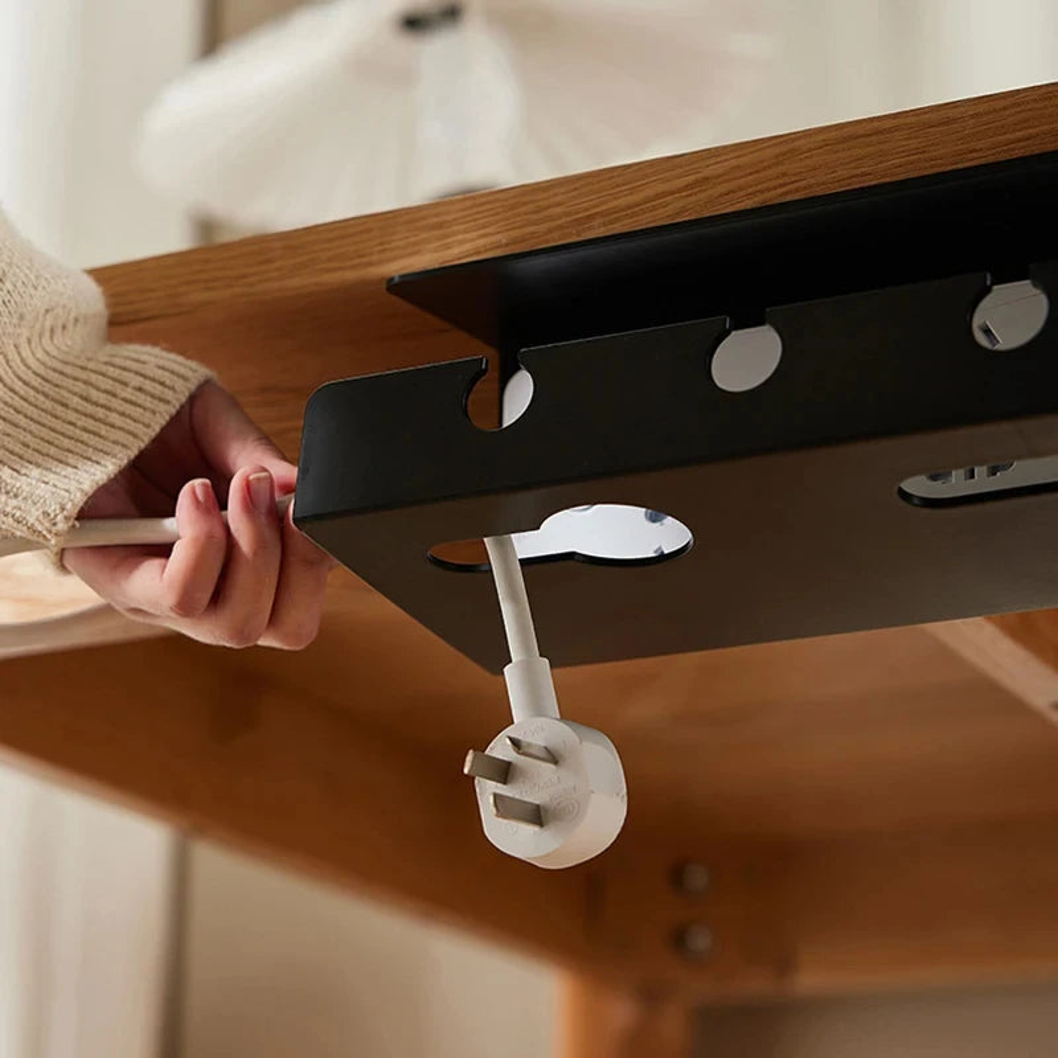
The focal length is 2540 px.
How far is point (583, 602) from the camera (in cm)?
75.0
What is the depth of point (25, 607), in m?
0.844
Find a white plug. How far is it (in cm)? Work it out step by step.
Position in the image: (541, 754)
Endpoints: (496, 537), (565, 865)
Size in the image = sqrt((565 - 496)^2 + (865 - 537)^2) = 335 px
Physical size: about 8.7 cm
Distance from the camera = focal length * physical size / size in the image = 2540 * 8.7 / 335 = 66.0 cm
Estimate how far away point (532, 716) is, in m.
0.684
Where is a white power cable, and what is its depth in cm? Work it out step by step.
Position in the image: (512, 598)
Endpoints: (497, 537), (527, 659)
Size in the image = sqrt((527 - 497)^2 + (659 - 537)^2) = 126 px
Physical size: about 3.4 cm
Distance from the camera = focal length * physical size / size in the image = 2540 * 3.4 / 126 = 68.5 cm
